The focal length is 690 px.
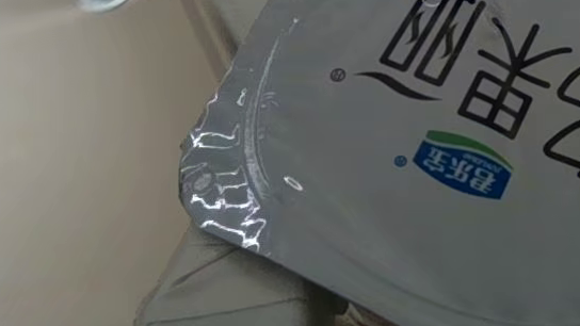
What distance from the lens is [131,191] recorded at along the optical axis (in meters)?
0.630

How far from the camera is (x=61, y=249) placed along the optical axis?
0.602m

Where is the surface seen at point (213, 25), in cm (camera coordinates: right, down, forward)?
(-7.7, -14.4, 73.3)

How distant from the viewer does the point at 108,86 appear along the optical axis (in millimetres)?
720

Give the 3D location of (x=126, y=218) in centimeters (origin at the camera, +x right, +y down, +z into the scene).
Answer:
(-13.2, 4.5, 61.2)

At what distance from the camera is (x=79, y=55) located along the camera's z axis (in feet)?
2.488

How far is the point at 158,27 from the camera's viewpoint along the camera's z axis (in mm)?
770

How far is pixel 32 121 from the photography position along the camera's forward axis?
70.3 cm

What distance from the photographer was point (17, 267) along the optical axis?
59.8cm

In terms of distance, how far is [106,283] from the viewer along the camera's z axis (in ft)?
1.888

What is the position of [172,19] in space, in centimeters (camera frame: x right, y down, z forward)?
(-12.5, -15.7, 77.4)

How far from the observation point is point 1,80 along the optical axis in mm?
750
